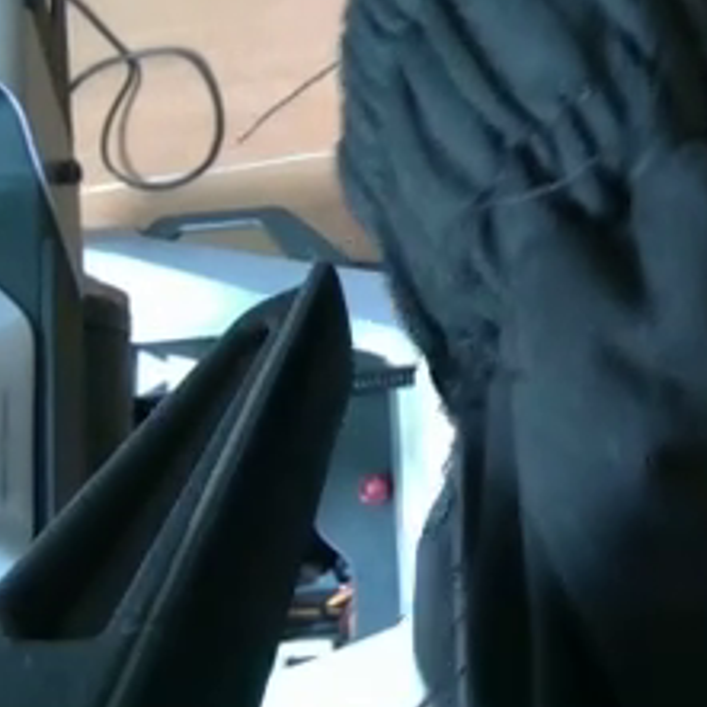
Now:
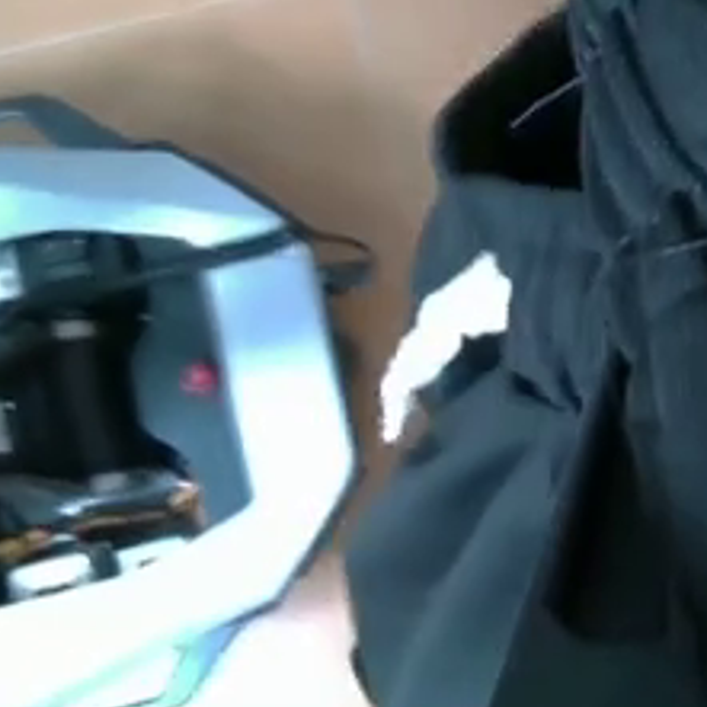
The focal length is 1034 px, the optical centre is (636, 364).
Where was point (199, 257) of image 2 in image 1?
[394, 375]
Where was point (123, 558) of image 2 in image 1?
[276, 652]
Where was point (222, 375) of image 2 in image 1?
[396, 490]
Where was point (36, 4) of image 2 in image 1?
[293, 126]
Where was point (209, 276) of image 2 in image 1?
[399, 393]
